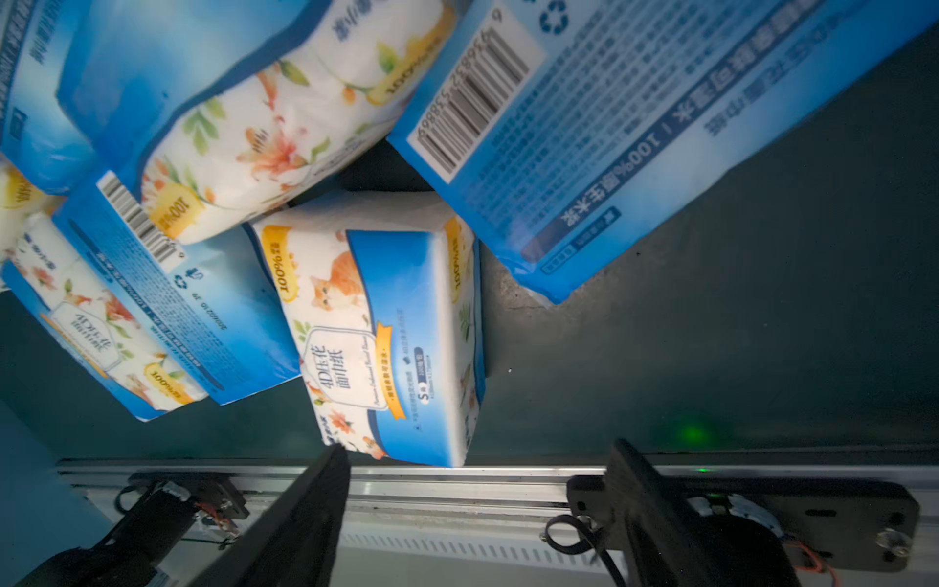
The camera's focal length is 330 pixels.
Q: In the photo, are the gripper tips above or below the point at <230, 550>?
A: In the photo, the gripper tips are above the point at <230, 550>.
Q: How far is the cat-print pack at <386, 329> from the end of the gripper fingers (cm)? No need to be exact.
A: Measured at the fingertips, my distance to the cat-print pack at <386, 329> is 7 centimetres.
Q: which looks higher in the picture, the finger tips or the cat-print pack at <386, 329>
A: The cat-print pack at <386, 329> is higher in the picture.
